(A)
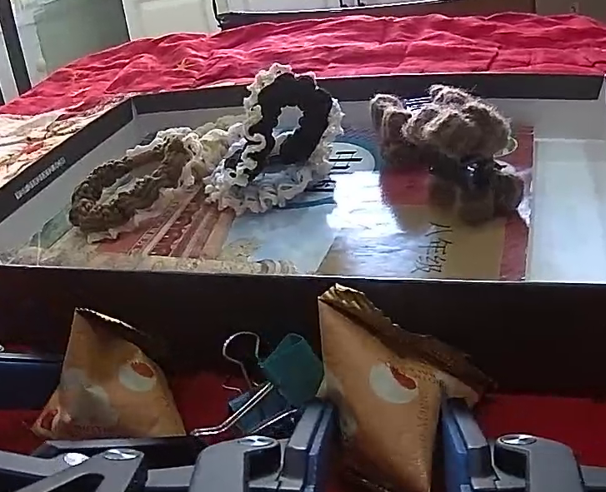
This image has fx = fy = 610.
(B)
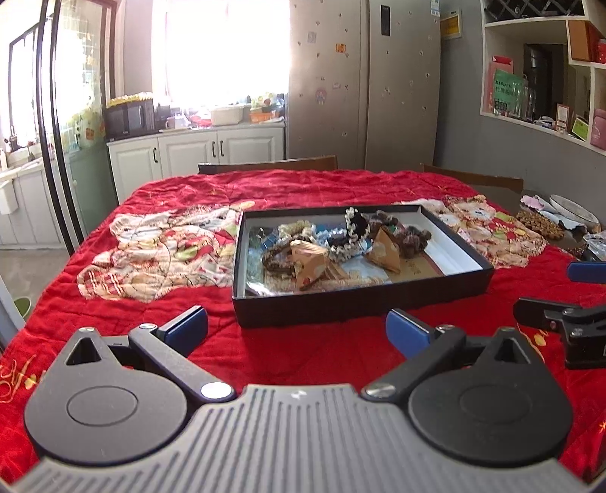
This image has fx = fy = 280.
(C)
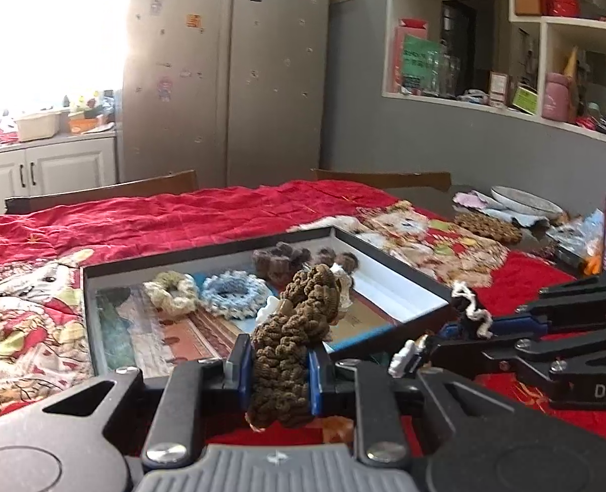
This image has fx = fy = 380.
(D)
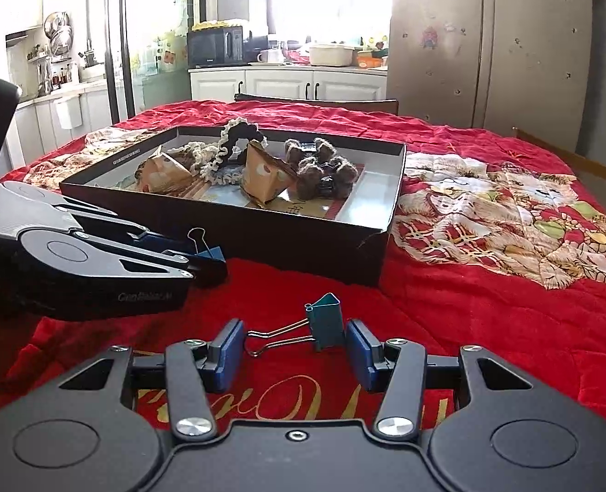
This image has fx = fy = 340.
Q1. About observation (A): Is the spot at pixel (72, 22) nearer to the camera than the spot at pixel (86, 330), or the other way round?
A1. The spot at pixel (86, 330)

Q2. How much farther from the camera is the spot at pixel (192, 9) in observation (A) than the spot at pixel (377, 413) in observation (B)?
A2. 1988 mm

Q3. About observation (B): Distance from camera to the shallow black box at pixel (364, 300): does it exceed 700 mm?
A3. No

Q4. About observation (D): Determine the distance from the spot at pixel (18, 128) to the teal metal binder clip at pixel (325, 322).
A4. 4007 mm

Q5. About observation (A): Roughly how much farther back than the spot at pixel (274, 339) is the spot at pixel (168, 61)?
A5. 464 mm

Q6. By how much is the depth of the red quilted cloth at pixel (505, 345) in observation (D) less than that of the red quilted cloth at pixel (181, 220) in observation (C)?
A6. 401 mm

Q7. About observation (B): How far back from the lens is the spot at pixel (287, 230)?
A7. 414 mm

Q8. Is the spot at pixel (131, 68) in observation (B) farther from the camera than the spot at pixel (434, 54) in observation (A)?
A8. Yes

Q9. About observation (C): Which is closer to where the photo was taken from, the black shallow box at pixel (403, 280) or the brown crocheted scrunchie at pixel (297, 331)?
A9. The brown crocheted scrunchie

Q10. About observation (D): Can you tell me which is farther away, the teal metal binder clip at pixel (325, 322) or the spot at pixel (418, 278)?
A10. The spot at pixel (418, 278)

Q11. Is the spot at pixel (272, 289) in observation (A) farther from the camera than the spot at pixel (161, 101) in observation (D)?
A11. No

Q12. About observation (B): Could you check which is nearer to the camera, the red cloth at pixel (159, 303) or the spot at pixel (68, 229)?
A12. The red cloth at pixel (159, 303)

